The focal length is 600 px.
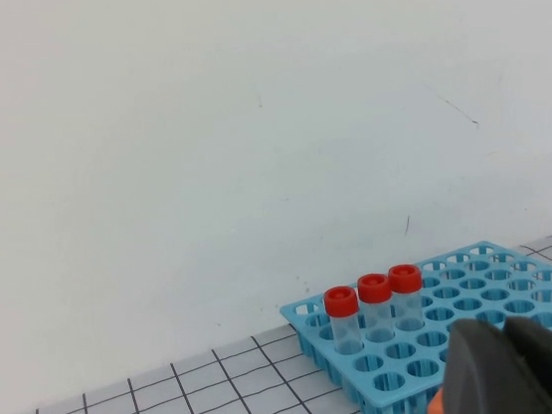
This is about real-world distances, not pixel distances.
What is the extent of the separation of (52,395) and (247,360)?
7.72 inches

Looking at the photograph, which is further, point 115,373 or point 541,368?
point 115,373

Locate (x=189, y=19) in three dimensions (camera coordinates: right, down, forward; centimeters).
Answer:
(-8.1, -17.5, 56.7)

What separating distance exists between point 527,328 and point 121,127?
1.659 ft

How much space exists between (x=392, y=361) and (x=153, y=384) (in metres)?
0.25

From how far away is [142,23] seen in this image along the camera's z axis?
1.810 ft

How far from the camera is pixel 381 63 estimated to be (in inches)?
25.76

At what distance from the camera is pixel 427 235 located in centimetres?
73.2

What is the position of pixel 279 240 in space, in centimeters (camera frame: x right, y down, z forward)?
(0.4, 3.6, 65.7)

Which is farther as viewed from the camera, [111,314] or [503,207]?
[503,207]

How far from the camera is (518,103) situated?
0.74m

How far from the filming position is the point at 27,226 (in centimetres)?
55.4

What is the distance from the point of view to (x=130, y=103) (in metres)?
0.56

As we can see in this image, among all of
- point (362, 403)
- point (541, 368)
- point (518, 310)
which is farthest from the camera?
point (518, 310)

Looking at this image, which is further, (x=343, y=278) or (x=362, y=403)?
(x=343, y=278)

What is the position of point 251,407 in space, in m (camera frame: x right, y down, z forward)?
(-0.022, 0.181, 0.547)

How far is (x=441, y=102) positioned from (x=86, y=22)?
0.39 m

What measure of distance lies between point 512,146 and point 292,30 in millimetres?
323

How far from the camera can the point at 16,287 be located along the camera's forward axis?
563 mm

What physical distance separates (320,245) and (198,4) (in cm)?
28.5

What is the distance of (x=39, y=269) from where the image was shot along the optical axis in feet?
1.86

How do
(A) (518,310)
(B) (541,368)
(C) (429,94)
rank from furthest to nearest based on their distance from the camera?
(C) (429,94) > (A) (518,310) > (B) (541,368)

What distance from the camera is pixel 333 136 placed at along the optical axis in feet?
2.14
